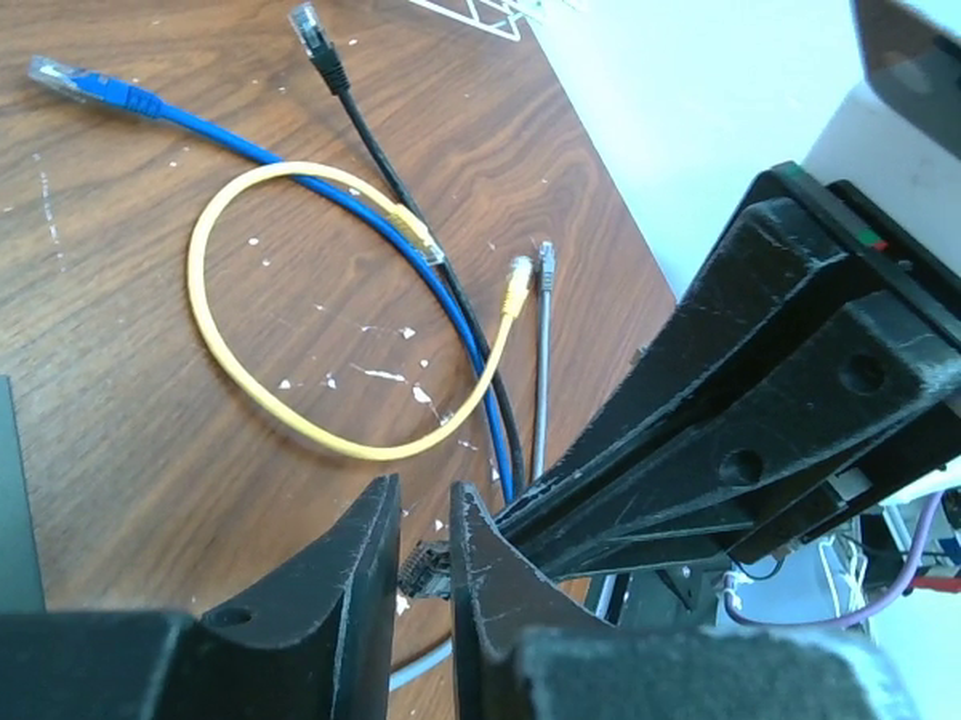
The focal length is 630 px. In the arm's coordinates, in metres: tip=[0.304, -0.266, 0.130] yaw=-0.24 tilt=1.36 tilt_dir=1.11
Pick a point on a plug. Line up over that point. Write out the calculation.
Plug: at (428, 564)
Where the gripper would land: (194, 554)
Error right in the image: about 0.008 m
Error up in the image: about -0.015 m
Image right, in the arm's axes = (cos(yaw), sin(yaw)) = (cos(-0.24), sin(-0.24)) = (0.971, -0.238)
Image up, in the arm's axes = (-sin(yaw), cos(yaw)) = (0.238, 0.971)
Move = error right * image right + error up * image up = 0.008 * (0.971, -0.238) + (-0.015) * (0.238, 0.971) = (0.004, -0.016) m
Target = tip + move = (0.304, -0.266) + (0.004, -0.016) = (0.308, -0.282) m
Length of the move = sqrt(0.004^2 + (-0.016)^2) = 0.016 m
Already lined up (within 0.02 m)? 0.016 < 0.02, so yes
